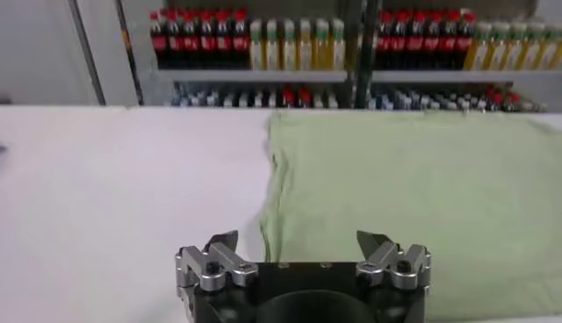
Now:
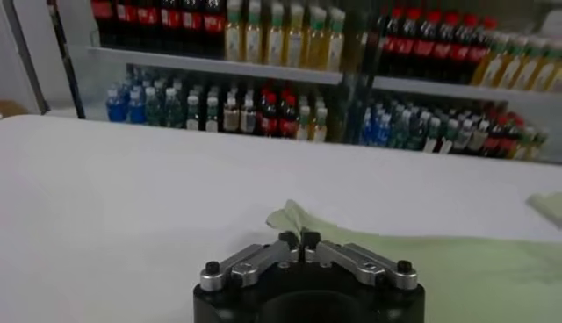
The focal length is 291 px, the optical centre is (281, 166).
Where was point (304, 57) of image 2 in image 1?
[314, 62]
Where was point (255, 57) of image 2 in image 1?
[275, 66]
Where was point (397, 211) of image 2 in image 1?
[351, 137]
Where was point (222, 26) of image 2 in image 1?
[247, 44]
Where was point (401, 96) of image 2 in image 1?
[404, 86]
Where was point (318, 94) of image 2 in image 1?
[330, 92]
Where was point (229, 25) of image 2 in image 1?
[252, 43]
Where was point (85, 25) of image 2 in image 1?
[147, 55]
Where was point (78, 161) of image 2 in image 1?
[173, 124]
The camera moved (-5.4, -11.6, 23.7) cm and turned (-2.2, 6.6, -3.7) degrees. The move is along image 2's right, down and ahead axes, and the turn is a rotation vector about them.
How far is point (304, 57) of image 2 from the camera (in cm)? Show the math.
Same point in image 1: (314, 62)
Lens distortion: small
Corrected for the turn = (314, 62) rotated by (2.2, -6.6, 3.7) degrees = (288, 51)
Shift in x = 288 - 304 = -16 px
Pixels from centre = 288 - 281 = 7 px
Depth = (focal length × move right - pixels from centre × move ahead) / shift = (291 × (-5.4) - 7 × 23.7) / (-16) = (-1571.4 - 165.9) / (-16) = -1737.3 / (-16) = 108.6 cm
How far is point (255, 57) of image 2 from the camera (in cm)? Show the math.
Same point in image 1: (275, 66)
Lens distortion: small
Corrected for the turn = (275, 66) rotated by (2.2, -6.6, 3.7) degrees = (248, 51)
Shift in x = 248 - 255 = -7 px, too small to triangulate
Estimated depth ≈ 104.6 cm
